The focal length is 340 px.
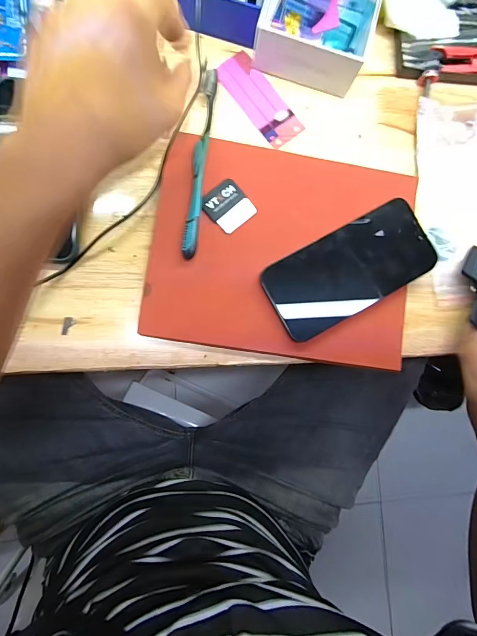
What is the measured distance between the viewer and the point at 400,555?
3.022ft

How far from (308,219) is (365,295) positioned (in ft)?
0.285

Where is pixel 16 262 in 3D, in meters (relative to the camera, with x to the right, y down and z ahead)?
(-0.115, -0.029, 0.177)

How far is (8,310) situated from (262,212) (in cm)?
22.1

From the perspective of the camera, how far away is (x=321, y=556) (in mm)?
1035

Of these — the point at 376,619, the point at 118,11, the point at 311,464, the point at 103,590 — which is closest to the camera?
the point at 118,11

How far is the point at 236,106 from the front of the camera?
0.337m

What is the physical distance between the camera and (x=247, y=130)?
1.104 feet

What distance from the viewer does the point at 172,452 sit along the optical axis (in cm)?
47.4

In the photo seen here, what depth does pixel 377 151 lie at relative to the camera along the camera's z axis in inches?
13.67

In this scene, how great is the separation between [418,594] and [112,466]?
91.7 centimetres

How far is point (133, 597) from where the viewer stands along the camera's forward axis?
276 mm

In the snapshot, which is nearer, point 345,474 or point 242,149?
point 242,149

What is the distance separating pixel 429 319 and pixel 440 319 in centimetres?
1.0

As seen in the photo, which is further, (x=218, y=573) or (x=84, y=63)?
(x=218, y=573)

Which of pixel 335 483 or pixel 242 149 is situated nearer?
pixel 242 149

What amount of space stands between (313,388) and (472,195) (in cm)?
29.3

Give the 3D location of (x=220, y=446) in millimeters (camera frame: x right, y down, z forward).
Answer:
(-25, 182, 484)

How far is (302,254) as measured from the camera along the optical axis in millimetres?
311

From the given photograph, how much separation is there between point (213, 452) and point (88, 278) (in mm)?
296

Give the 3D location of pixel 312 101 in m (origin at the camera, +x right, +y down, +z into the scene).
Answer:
(0.076, -0.220, 0.348)

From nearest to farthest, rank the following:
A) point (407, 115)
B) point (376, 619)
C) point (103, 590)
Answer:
point (103, 590) → point (407, 115) → point (376, 619)

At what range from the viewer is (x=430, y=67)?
1.158 ft
